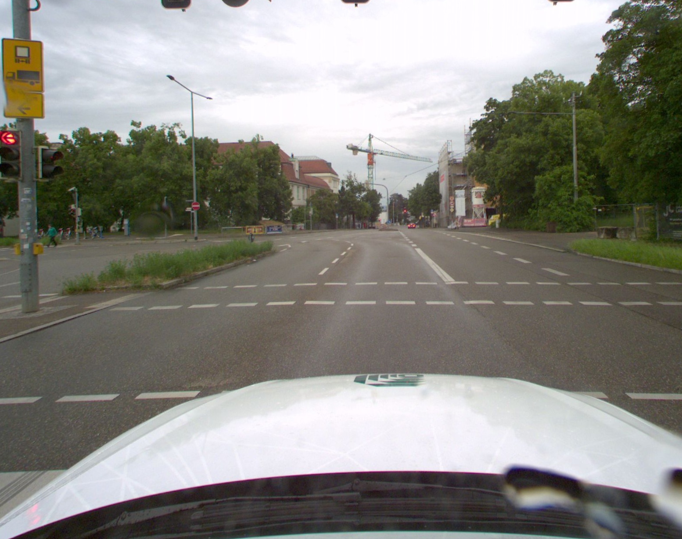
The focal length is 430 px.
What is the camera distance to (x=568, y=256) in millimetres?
15385

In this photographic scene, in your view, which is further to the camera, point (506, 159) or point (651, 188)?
point (506, 159)

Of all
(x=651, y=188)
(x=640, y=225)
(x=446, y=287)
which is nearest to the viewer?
(x=446, y=287)

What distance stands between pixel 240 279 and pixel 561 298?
25.1 feet

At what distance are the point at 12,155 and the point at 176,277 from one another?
63.6 m

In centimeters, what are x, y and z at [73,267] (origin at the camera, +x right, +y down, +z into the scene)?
(-1027, -18, 1783)

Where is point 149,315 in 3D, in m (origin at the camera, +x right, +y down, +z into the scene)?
(-3.09, 0.70, 7.50)

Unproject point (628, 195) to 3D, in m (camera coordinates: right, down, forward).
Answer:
(13.62, -3.35, 18.56)

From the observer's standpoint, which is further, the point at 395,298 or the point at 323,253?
the point at 323,253

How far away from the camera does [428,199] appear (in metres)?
73.6

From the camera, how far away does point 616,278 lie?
984 cm

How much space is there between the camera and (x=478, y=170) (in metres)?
44.5

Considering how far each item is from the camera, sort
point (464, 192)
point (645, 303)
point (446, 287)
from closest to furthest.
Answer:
point (645, 303), point (446, 287), point (464, 192)

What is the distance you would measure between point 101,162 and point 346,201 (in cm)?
3920

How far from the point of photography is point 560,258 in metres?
14.5

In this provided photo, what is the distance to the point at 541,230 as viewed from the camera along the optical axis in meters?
34.1

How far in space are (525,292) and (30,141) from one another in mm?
71151

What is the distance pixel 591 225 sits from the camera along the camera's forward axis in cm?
3135

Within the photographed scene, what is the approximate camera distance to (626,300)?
7.24m

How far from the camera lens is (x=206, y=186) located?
5815 centimetres

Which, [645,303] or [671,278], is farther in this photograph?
[671,278]

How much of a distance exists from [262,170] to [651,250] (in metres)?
46.7

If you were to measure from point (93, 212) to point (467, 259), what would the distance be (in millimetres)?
48407
